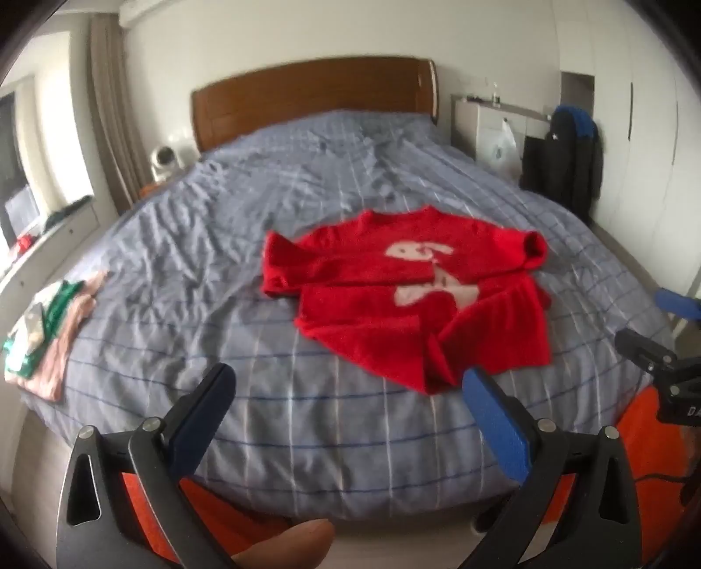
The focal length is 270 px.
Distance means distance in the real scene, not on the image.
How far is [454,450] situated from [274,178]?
94.0 cm

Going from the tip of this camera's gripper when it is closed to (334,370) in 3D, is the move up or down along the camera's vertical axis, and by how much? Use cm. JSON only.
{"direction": "down", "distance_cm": 5.1}

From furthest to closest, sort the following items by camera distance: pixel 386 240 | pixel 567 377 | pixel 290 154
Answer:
1. pixel 290 154
2. pixel 386 240
3. pixel 567 377

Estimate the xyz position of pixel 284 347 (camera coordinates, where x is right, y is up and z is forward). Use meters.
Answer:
(-0.074, -0.067, 0.303)

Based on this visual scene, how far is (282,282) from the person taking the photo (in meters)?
0.366

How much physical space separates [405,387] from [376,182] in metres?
0.602

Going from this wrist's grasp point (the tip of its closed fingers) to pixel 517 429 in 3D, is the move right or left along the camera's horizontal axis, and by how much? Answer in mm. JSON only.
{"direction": "right", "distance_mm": 51}

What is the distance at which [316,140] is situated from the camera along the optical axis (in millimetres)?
1303

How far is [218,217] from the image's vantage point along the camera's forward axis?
649 millimetres

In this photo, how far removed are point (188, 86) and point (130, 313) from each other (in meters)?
2.123

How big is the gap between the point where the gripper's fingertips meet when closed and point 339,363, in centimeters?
16.1

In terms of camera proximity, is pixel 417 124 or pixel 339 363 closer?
pixel 339 363

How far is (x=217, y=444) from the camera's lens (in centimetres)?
22.6

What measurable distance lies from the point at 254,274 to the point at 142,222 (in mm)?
622

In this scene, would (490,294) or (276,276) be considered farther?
(276,276)

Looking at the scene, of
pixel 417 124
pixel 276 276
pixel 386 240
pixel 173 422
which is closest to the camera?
pixel 173 422

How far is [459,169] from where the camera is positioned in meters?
0.793

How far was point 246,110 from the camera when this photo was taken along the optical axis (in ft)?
4.973

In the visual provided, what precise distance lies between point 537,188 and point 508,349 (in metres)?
1.986

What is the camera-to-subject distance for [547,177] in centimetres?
141.2

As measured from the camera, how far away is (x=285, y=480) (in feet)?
0.700

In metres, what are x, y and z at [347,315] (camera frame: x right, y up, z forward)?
(-0.001, -0.030, 0.313)

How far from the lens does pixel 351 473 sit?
0.218m

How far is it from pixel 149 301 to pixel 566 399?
651 millimetres

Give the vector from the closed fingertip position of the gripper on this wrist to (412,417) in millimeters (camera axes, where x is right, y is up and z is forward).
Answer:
(63, -91, 111)

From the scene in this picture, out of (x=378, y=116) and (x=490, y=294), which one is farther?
(x=378, y=116)

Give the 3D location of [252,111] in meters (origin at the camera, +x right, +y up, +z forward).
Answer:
(-0.680, 1.260, 1.525)
